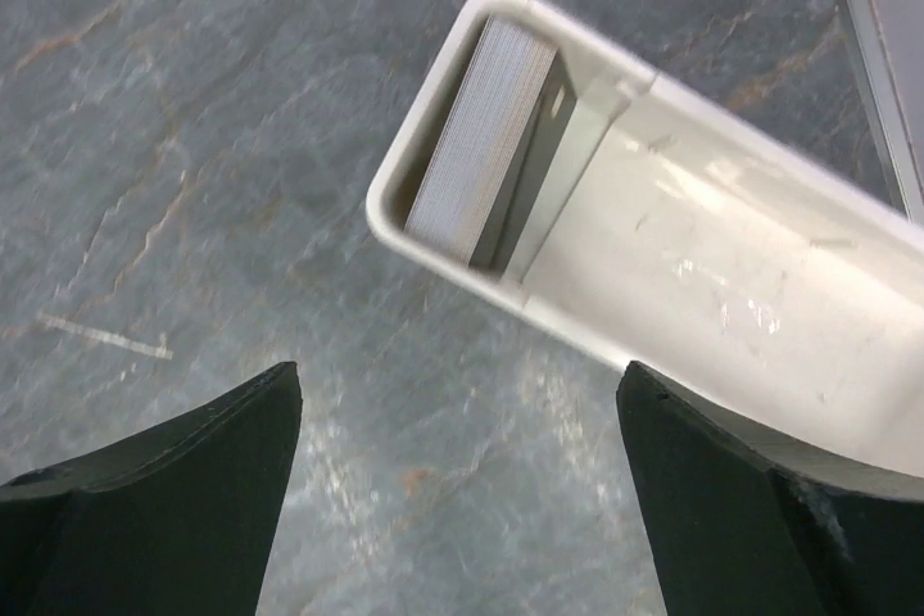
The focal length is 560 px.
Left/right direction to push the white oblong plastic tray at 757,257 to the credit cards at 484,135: left.
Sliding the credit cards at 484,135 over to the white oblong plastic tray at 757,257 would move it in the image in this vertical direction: down.
